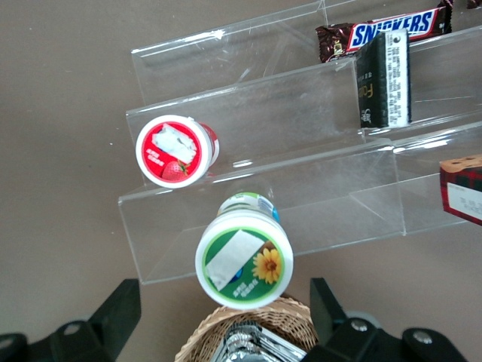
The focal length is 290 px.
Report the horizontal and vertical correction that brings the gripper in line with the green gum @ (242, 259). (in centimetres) right 0.8 centimeters, then up 1.0 centimeters
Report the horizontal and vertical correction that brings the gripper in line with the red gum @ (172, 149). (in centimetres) left 4.4 centimeters, then up 6.9 centimeters
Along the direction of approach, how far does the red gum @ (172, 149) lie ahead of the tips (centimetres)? 6.6 centimeters
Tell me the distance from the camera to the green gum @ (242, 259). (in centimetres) 15.7 centimeters
